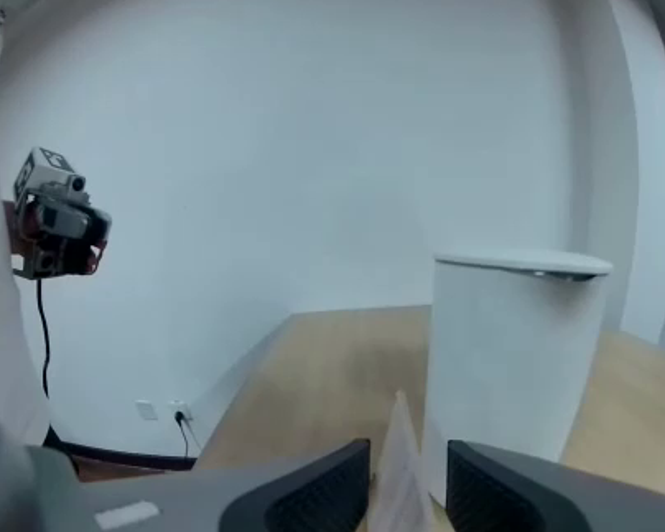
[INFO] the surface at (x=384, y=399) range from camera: 338 mm
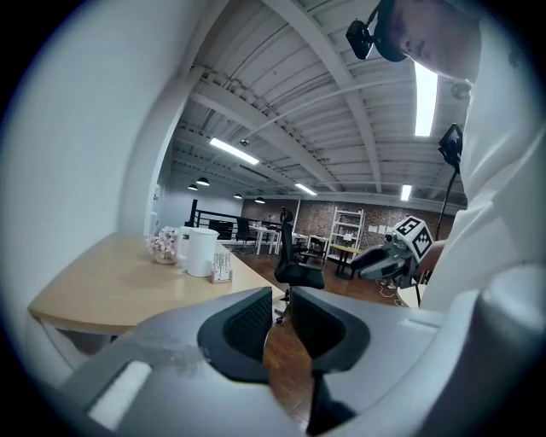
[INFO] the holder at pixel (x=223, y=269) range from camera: 573 mm
